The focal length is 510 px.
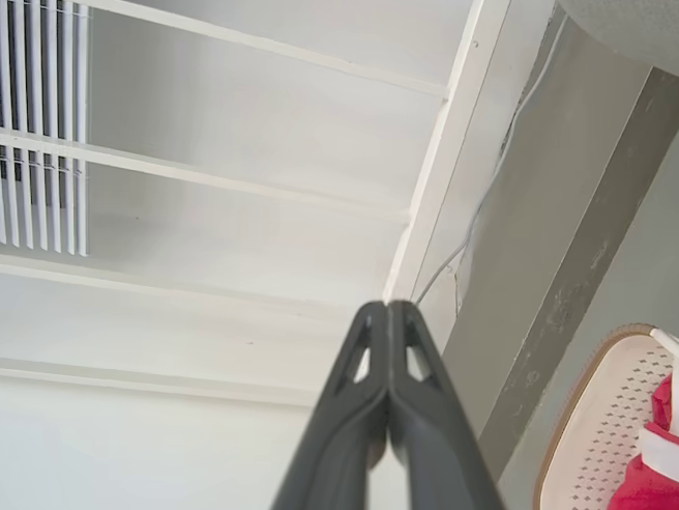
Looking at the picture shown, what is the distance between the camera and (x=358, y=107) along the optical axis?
781mm

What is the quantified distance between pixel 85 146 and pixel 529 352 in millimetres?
704

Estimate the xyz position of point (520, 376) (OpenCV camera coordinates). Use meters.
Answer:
(0.288, 0.194, 0.782)

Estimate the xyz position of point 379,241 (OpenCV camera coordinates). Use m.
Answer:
(0.069, -0.023, 0.860)

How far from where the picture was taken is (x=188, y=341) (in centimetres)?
93.1

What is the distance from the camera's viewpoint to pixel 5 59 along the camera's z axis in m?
0.647

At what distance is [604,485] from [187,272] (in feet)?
2.191

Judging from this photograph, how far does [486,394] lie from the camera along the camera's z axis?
2.739 ft

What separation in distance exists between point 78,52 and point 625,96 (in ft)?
2.252

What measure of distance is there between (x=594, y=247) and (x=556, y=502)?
329mm

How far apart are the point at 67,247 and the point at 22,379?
25.6cm

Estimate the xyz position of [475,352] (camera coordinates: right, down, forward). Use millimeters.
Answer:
(221, 159, 804)

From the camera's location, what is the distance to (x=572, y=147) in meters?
0.649

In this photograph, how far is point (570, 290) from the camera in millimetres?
699

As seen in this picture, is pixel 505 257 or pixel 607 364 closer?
pixel 607 364

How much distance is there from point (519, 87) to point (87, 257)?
2.382 ft

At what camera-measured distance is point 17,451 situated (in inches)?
31.56

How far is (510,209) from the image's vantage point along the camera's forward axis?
764 mm

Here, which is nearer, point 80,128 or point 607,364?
point 607,364

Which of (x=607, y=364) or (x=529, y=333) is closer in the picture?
(x=607, y=364)

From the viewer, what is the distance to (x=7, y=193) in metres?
0.741
